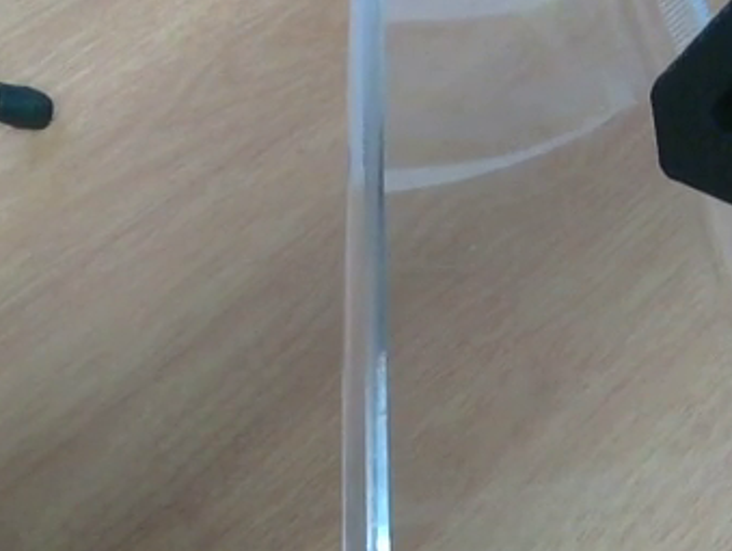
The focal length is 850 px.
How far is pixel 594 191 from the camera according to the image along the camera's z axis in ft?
1.130

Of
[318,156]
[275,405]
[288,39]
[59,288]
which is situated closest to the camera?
[275,405]

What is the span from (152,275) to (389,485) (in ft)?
0.419

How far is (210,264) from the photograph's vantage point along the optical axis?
33.9cm

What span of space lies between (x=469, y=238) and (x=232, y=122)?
4.64 inches

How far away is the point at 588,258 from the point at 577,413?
0.064 metres

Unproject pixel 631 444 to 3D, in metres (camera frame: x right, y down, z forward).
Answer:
(0.093, 0.059, 0.293)

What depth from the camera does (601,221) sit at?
1.107 ft

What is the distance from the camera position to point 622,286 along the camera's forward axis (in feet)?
1.060

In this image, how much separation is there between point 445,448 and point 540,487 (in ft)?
0.116

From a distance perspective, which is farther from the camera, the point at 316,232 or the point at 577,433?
the point at 316,232

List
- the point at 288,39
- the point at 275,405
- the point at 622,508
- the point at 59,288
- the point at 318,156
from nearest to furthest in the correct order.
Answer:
the point at 622,508
the point at 275,405
the point at 59,288
the point at 318,156
the point at 288,39

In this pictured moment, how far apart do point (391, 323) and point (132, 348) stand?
100mm

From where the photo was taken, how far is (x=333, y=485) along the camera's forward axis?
29.3 cm

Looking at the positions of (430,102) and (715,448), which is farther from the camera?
(430,102)

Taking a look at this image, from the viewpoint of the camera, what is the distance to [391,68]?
0.380 m

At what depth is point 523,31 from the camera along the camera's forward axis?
1.260ft

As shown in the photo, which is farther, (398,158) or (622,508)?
(398,158)

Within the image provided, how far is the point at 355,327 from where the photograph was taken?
319 mm

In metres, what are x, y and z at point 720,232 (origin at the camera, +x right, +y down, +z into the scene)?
(0.139, -0.017, 0.331)

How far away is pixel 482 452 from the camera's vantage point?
0.968ft

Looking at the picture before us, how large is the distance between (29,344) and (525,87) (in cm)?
23.1

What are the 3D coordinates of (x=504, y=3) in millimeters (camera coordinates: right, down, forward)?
(63, -124, 393)
